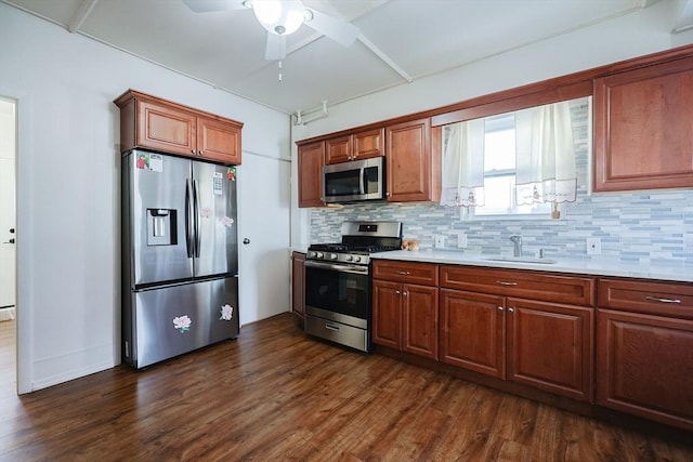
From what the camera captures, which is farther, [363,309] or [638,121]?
[363,309]

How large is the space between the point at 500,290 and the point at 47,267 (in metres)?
3.35

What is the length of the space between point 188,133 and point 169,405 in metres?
2.20

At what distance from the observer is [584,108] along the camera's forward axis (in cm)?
239

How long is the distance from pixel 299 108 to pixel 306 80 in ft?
2.82

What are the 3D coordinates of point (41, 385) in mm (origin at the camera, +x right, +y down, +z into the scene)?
(-2237, 1136, 2305)

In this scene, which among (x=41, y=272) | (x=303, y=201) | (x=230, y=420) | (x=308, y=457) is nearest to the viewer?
(x=308, y=457)

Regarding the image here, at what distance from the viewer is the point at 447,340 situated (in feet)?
8.09

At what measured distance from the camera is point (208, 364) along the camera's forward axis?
2725 mm

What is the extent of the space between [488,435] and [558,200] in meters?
1.70

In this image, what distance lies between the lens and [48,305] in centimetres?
237

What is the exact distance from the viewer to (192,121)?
2881 mm

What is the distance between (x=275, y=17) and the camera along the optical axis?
1.66 m

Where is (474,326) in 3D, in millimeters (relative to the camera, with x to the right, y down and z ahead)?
(957, 711, 2342)

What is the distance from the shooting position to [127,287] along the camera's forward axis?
266 cm

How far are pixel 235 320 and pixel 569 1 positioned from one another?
3.85m

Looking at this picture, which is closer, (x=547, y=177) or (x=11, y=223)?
(x=547, y=177)

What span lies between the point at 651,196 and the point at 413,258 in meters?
1.68

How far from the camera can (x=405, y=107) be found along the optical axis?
3.44 meters

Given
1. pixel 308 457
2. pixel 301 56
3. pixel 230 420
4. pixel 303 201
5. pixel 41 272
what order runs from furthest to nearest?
pixel 303 201, pixel 301 56, pixel 41 272, pixel 230 420, pixel 308 457

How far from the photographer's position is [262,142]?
13.2ft

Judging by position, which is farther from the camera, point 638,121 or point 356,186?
point 356,186

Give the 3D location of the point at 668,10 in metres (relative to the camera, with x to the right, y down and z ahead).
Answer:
(2.20, -1.51, 2.14)
